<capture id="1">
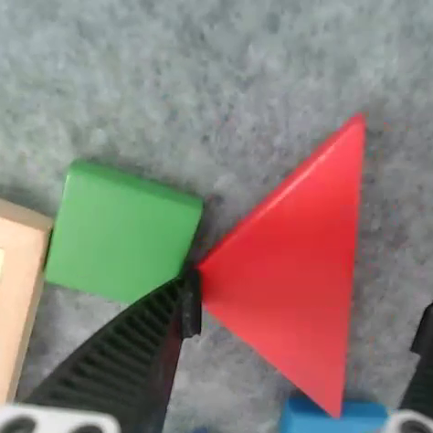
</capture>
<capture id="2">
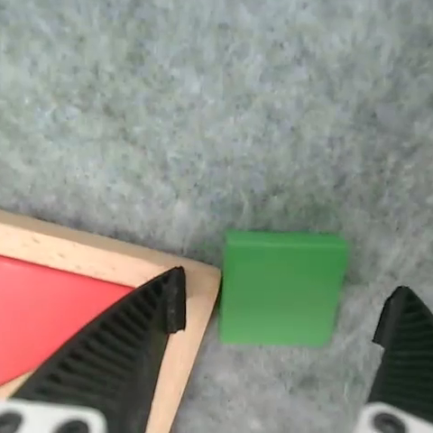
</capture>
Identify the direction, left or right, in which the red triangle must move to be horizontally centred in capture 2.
right
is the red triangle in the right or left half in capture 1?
right
